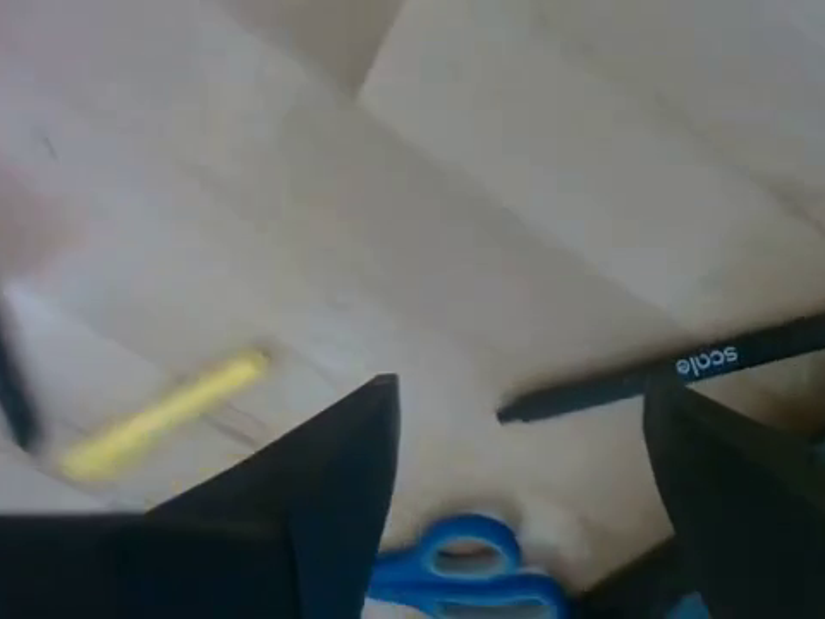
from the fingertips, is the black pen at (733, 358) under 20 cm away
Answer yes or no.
Yes.
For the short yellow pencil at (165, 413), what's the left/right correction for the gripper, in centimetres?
Left by 13.0 cm.
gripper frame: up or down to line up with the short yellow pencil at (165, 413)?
Down.
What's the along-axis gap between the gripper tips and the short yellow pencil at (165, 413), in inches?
3.6 in.
